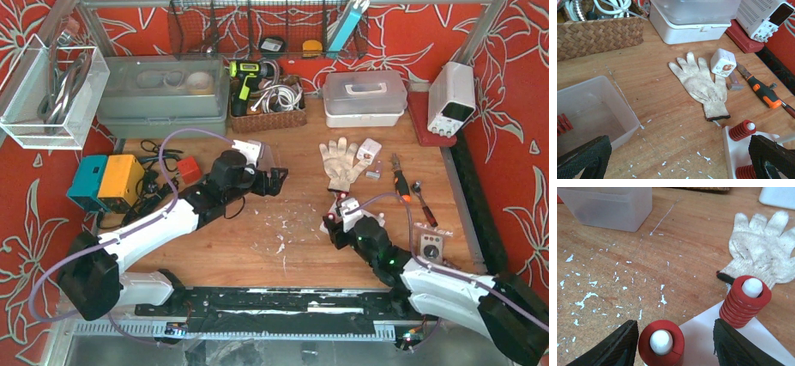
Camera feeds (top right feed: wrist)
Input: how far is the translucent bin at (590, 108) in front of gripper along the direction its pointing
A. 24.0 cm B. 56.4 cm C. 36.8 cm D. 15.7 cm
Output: D
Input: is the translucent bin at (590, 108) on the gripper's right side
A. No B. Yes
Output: A
